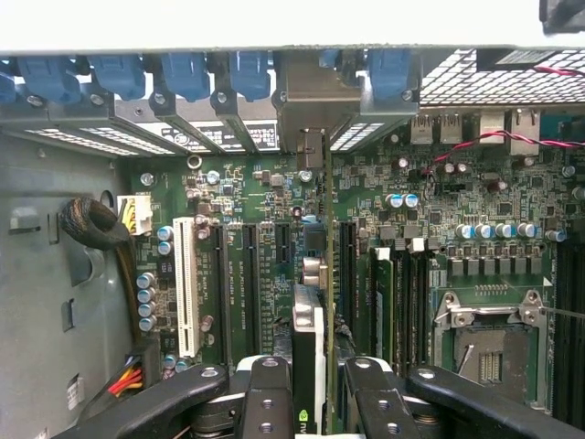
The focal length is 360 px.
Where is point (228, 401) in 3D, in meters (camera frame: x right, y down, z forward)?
(-0.016, 0.045, 0.091)

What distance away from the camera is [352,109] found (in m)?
0.121

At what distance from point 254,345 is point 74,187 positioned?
140mm

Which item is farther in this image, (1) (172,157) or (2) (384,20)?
(1) (172,157)

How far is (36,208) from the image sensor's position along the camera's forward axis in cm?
15.1

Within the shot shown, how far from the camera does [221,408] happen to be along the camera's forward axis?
0.295 ft

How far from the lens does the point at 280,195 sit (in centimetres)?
22.8

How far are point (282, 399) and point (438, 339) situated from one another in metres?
0.182

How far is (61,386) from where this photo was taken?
0.544ft

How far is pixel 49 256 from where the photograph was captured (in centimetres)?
16.0

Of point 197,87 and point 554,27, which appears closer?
point 554,27

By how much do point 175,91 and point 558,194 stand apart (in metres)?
0.244

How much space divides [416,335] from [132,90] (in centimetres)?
21.3

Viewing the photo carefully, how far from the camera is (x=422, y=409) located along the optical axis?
0.092m

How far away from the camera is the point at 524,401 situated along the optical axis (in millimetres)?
240

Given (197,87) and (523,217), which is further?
(523,217)

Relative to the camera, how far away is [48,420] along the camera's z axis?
0.514ft

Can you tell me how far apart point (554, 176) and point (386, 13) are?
8.51 inches

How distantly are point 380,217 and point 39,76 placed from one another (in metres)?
0.186

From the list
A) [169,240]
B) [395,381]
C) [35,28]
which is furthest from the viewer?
[169,240]

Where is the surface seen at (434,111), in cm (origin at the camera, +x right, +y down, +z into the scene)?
(8.0, -6.3, 20.1)

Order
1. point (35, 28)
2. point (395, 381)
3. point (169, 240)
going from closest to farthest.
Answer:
point (35, 28), point (395, 381), point (169, 240)

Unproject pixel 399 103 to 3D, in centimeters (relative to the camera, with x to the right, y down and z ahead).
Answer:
(3.6, -4.0, 11.9)
